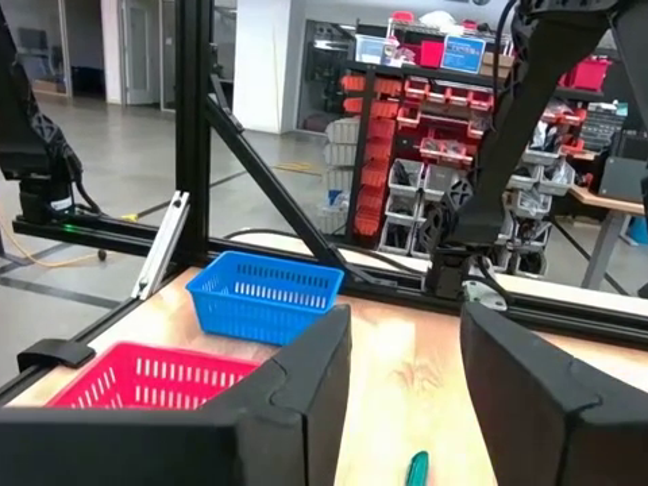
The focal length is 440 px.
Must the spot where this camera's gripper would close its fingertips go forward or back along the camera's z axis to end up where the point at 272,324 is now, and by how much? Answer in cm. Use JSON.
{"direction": "forward", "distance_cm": 35.6}

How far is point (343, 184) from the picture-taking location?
2758mm

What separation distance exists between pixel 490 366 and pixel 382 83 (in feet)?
8.058

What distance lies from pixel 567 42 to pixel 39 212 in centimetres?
71.0

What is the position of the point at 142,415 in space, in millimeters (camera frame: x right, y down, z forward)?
(-15, 14, 37)

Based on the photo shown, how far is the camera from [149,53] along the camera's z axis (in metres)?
5.335

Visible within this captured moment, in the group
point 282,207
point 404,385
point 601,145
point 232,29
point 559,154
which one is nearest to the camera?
point 404,385

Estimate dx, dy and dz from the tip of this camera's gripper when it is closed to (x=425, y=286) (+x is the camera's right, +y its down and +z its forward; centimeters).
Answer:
(12.3, 4.2, 48.9)

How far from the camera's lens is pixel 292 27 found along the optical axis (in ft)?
15.703

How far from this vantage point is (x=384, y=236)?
2414 mm

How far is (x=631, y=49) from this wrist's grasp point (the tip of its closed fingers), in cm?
30.4

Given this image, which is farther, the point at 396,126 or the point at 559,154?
the point at 396,126

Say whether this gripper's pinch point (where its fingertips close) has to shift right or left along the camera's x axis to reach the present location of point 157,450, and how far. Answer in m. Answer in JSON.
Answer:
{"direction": "left", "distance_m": 0.033}

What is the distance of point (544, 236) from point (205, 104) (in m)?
1.964

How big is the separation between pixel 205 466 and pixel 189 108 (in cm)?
57.5

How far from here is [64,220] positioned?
68.6cm

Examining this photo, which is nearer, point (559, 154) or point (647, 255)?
point (559, 154)

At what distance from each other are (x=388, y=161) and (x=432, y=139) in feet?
0.999

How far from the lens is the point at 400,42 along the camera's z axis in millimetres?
2386

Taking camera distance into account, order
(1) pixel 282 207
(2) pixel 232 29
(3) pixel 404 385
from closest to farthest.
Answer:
(3) pixel 404 385
(1) pixel 282 207
(2) pixel 232 29

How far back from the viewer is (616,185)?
191.4 centimetres

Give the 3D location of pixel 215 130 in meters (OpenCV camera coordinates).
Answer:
(-0.137, -0.143, 0.566)

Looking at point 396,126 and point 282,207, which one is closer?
point 282,207

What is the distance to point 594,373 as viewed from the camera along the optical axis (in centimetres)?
6.5

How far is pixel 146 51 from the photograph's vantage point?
5.323 meters

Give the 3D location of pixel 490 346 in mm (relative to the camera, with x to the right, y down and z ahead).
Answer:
(32, 20, 82)

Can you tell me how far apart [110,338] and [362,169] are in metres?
2.195
